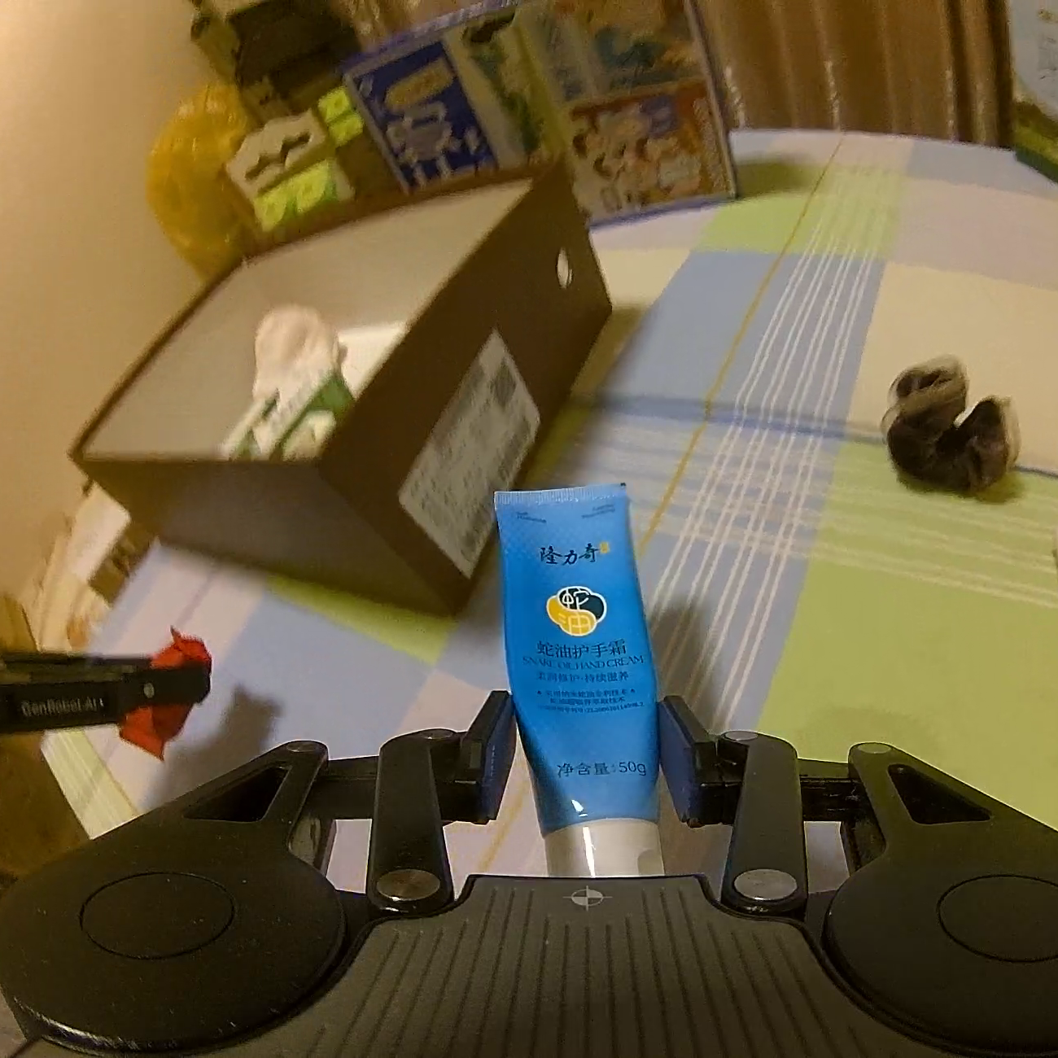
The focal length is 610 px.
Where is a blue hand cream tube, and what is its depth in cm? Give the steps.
Pixel: (580, 666)
Opposite edges: (511, 689), (655, 676)
Size in pixels = √((655 - 511)² + (689 - 676)²) = 145 px
Actual size ≈ 3.1 cm
Distance from the camera = focal length · actual size / size in pixels = 610 · 3.1 / 145 = 13.0 cm
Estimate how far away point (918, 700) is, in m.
0.201
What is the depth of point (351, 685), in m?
0.284
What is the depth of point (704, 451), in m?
0.303
